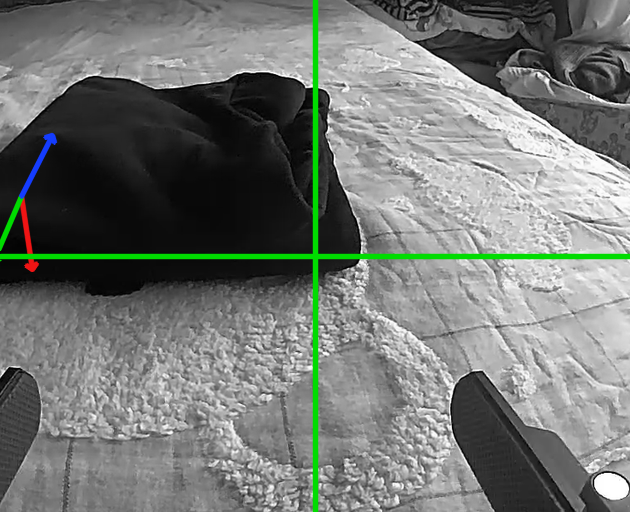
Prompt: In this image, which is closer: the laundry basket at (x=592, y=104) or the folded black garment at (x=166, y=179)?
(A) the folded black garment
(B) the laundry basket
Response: A

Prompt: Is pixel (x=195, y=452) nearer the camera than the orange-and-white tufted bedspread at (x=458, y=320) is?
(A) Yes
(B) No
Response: A

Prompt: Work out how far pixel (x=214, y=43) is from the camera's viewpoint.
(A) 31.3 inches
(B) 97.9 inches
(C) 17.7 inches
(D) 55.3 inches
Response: A

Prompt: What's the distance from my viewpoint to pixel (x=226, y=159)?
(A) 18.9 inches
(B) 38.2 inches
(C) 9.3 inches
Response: C

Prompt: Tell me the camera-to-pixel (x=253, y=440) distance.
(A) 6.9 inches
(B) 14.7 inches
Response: A

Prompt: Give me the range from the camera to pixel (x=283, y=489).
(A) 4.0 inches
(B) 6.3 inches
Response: B

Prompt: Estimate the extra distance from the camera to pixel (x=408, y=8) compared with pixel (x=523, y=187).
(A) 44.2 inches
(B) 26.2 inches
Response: A

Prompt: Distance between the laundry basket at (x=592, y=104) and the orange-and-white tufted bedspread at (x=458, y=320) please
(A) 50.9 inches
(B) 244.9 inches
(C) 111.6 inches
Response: A

